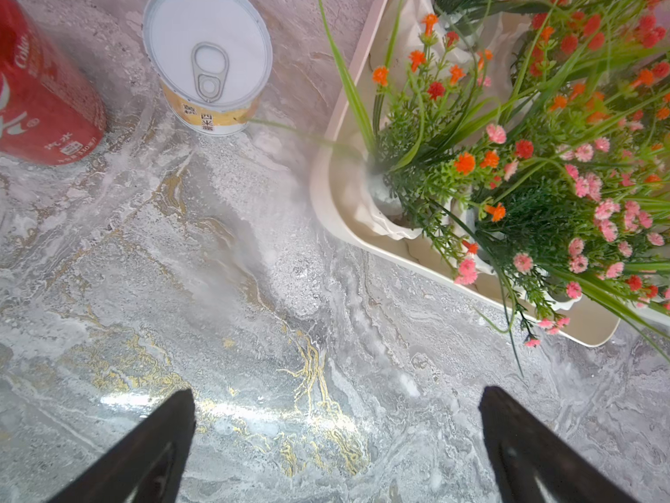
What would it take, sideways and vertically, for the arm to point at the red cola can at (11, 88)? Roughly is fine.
The offset is 14 cm left and 8 cm up.
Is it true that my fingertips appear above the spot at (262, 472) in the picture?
Yes.
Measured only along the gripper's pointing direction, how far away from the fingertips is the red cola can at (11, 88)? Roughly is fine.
It's 7 cm.
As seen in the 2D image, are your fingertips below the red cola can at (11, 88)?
Yes.
